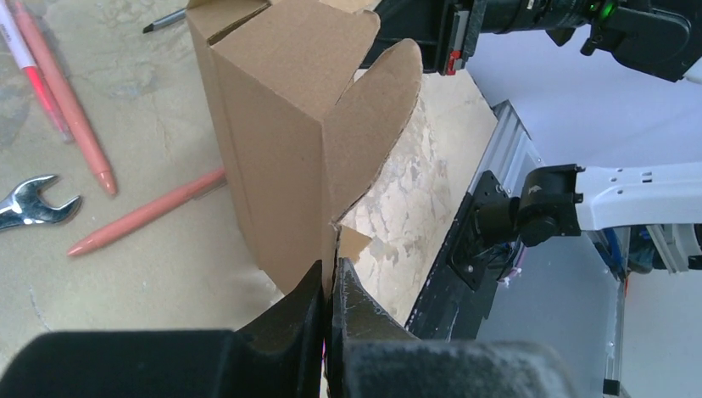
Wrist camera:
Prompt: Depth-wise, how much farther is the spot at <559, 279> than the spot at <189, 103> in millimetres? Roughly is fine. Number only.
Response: 370

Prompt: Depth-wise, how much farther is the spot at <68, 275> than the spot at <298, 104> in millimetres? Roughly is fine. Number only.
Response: 105

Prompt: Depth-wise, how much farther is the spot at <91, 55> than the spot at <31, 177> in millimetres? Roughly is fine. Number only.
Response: 42

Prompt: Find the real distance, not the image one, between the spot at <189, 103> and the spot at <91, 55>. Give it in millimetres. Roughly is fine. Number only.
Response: 75

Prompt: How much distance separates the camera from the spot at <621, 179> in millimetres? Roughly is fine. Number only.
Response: 407

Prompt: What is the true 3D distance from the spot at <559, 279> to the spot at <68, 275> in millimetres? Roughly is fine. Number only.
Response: 746

